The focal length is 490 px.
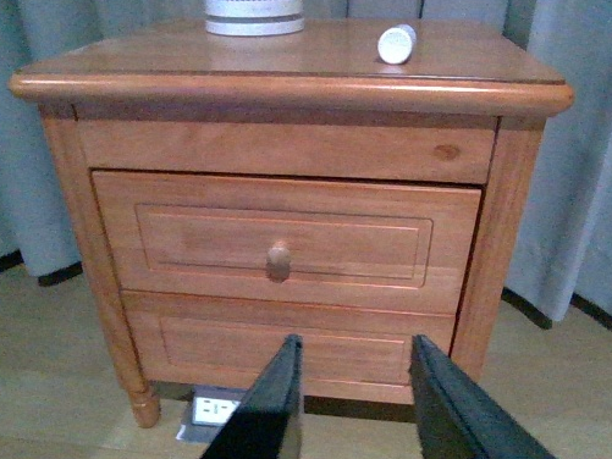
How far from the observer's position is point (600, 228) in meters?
0.82

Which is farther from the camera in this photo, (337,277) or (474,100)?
(337,277)

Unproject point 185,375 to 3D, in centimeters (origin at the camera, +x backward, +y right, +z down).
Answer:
(-63.1, -15.8, 19.1)

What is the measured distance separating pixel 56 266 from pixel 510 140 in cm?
90.8

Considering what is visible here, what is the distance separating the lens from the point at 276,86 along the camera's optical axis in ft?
1.34

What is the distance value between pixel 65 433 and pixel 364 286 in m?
0.50

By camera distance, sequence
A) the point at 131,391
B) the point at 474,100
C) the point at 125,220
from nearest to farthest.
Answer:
the point at 474,100 < the point at 125,220 < the point at 131,391

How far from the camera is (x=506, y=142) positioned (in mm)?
420

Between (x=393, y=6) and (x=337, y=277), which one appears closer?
(x=337, y=277)

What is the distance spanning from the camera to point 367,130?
16.97 inches

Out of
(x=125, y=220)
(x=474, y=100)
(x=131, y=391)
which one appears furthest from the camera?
(x=131, y=391)

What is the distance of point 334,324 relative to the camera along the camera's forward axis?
552mm

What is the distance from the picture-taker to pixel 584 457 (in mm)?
642

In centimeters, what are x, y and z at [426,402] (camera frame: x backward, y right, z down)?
(-8.6, 2.2, 3.1)

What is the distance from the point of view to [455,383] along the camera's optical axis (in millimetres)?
81

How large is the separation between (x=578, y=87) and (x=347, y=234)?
1.573 ft

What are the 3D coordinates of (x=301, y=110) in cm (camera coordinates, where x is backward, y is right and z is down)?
(-42.8, -0.4, -10.4)

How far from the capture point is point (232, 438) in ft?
0.22

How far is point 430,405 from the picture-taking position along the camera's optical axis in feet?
0.28

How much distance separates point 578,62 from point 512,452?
30.84 inches

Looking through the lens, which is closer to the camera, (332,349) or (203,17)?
(332,349)

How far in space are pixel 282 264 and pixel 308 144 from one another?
0.14 meters

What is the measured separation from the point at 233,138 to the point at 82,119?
145 millimetres
